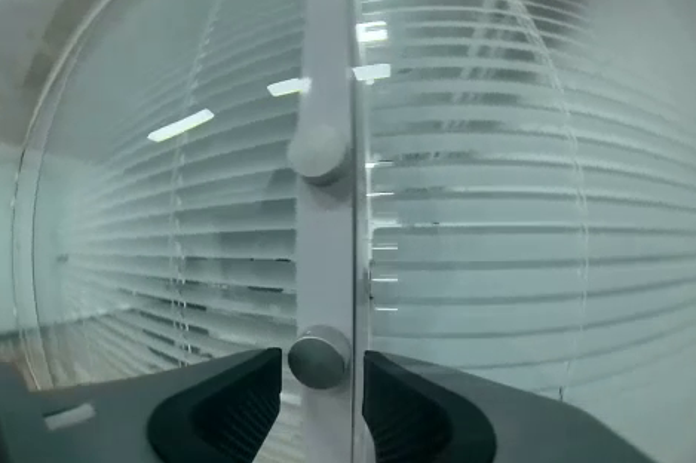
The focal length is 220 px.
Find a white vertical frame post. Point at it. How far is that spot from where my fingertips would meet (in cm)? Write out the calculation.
Where the fingertips would meet: at (314, 354), depth ≈ 10.7 cm
White vertical frame post: at (331, 414), depth ≈ 12.2 cm
Ahead = object depth - fingertip depth = 12.2 - 10.7 = 1.5 cm
Right of the fingertips ≈ 0.9 cm
Down from the fingertips ≈ 5.1 cm
Straight-line distance = √(ahead² + right² + down²) = √(1.5² + 0.9² + 5.1²) = 5.4 cm
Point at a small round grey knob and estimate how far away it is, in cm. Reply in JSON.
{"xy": [318, 359], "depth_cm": 11.2}
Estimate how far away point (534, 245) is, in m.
0.109
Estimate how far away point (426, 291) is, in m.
0.130
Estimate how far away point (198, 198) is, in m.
0.183
